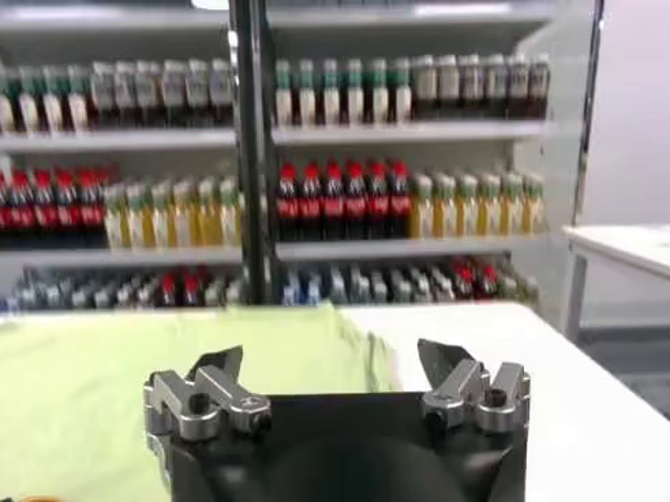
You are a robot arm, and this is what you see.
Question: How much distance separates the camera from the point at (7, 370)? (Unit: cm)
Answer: 38.1

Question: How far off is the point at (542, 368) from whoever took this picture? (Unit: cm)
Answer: 40.9

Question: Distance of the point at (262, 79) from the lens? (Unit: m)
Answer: 1.220

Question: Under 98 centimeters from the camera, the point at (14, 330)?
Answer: Yes

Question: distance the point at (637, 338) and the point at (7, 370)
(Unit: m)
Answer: 2.362

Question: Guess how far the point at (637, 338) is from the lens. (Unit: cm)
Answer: 205.1

